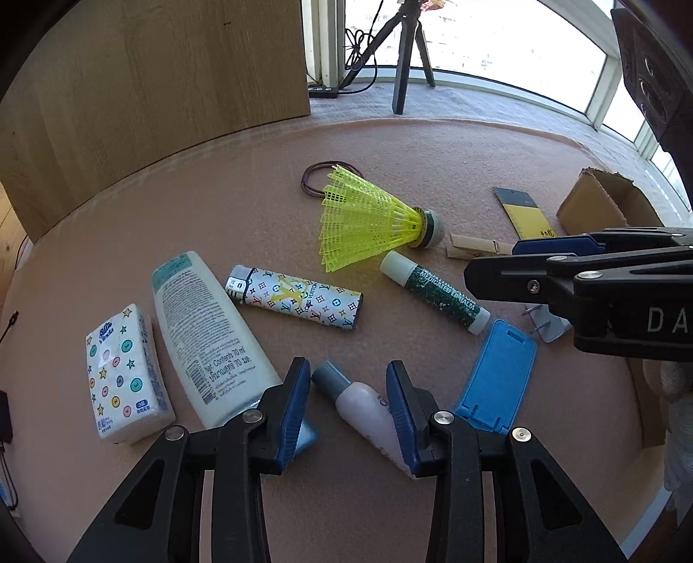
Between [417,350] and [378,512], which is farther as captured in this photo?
[417,350]

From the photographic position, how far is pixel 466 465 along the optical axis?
5.5cm

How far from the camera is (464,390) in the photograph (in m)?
0.13

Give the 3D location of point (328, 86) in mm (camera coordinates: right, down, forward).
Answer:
(-31, -336, 330)

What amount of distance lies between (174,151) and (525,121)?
572mm

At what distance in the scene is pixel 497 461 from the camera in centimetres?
6.0

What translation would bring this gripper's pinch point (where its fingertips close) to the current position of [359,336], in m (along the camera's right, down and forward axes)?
(0.006, -0.012, 0.015)

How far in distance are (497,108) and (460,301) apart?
45.6 cm

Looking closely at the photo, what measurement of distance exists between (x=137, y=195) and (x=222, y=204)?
0.472 ft

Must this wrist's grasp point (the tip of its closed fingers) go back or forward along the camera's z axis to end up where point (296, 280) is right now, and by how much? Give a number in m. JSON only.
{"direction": "forward", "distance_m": 0.020}

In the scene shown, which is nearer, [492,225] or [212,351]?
[212,351]

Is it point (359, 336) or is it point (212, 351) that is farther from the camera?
point (359, 336)

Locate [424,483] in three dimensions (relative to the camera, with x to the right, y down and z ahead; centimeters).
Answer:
(3.9, 9.5, 10.7)

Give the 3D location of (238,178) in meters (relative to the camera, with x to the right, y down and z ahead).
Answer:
(-0.102, -0.109, 0.216)

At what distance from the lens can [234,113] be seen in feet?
0.82

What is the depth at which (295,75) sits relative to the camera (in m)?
0.23

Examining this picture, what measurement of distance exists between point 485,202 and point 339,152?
144 millimetres

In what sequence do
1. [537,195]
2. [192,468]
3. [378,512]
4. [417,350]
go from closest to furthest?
[192,468], [378,512], [417,350], [537,195]

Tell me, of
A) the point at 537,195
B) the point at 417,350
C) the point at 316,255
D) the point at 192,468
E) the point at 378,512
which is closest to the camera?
the point at 192,468

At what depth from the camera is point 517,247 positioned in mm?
134

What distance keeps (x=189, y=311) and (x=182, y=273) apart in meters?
0.03

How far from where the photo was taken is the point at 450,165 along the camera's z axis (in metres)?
0.23

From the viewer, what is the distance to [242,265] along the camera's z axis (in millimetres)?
159

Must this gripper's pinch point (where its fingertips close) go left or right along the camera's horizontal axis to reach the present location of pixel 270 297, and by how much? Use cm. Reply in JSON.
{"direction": "left", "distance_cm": 4.4}

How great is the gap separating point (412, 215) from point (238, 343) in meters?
0.12

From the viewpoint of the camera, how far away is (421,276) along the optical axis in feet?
0.48

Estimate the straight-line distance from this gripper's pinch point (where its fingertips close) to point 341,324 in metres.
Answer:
0.02
